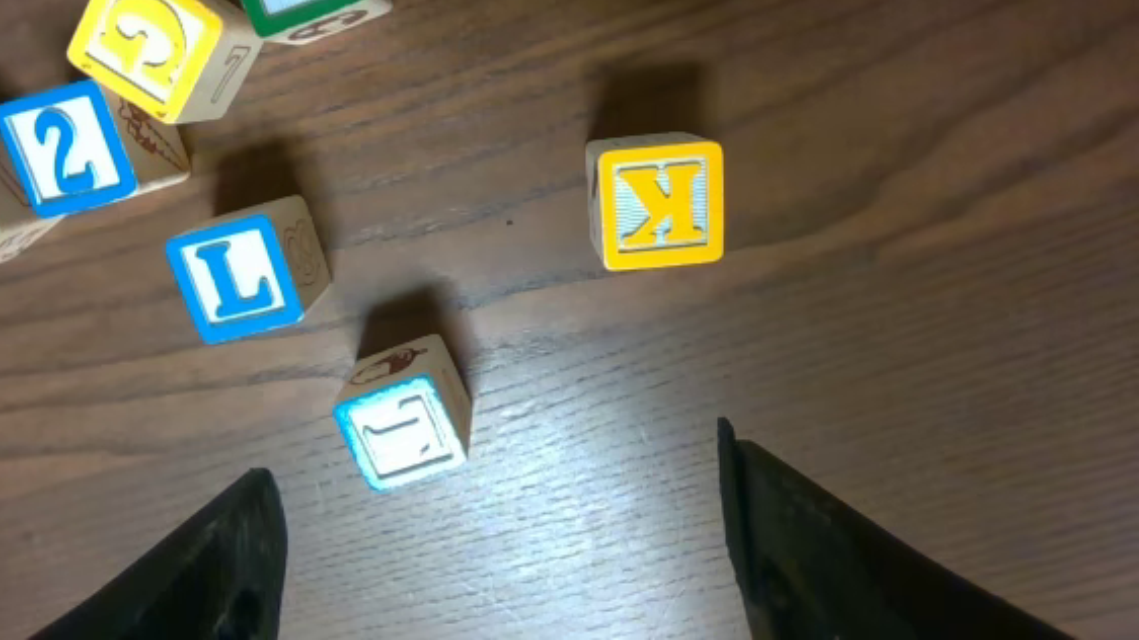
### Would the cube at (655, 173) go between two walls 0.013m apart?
No

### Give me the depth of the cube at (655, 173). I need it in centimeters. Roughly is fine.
16cm.

